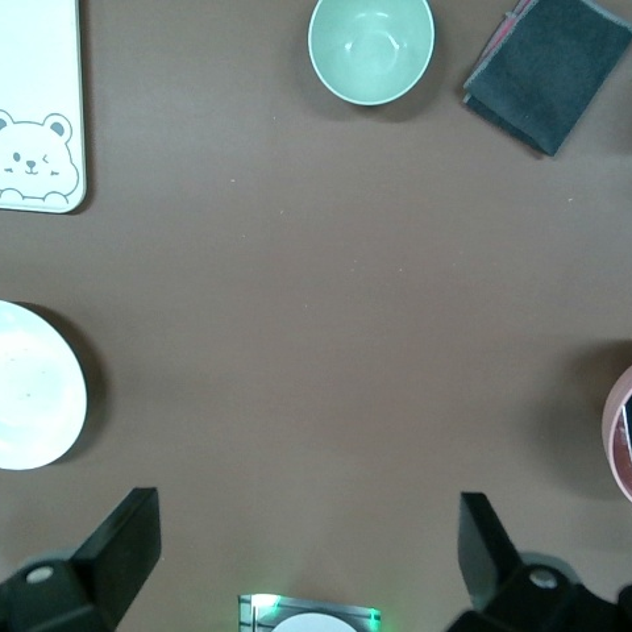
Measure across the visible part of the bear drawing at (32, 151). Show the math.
Physical span ≈ 8.8 cm
Edge pixels: (32, 121), (32, 199)
Span in the image = 199 - 121 = 78 px
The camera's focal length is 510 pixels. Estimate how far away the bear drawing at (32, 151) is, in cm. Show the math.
Depth = focal length * physical span / span in the image = 510 * 8.8 / 78 = 57.5 cm
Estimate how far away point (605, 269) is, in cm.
56.0
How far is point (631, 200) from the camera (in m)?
0.542
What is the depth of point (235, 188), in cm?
58.1
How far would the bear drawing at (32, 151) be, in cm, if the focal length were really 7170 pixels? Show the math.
Depth = focal length * physical span / span in the image = 7170 * 8.8 / 78 = 808.9 cm
